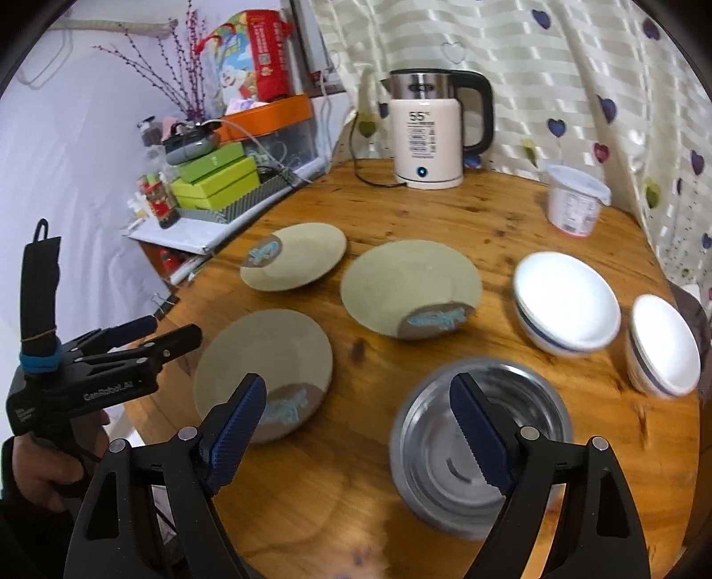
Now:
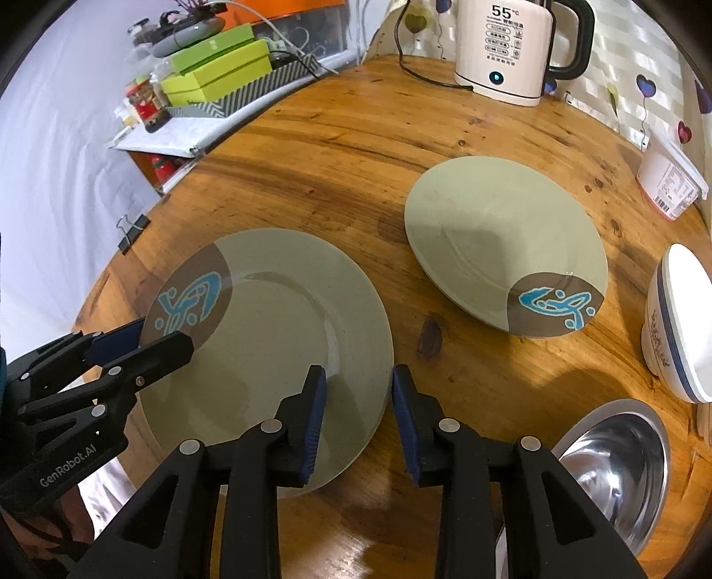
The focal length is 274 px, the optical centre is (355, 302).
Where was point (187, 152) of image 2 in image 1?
[200, 250]
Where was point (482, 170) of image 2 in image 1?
[394, 250]
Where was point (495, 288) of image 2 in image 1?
[393, 317]
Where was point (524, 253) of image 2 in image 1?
[417, 295]
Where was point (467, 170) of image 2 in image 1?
[384, 253]
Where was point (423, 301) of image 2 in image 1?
[353, 332]
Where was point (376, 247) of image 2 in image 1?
[327, 307]
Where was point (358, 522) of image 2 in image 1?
[318, 459]
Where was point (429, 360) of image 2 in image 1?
[356, 361]
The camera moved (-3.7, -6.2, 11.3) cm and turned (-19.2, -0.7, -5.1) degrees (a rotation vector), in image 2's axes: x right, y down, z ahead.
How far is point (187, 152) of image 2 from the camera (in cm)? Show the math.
Same point in image 1: (200, 250)
Lens distortion: too large to triangulate
Depth ≈ 31.3 cm
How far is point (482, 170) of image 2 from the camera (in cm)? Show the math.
Same point in image 1: (394, 250)
Lens distortion: too large to triangulate
Depth ≈ 17.8 cm
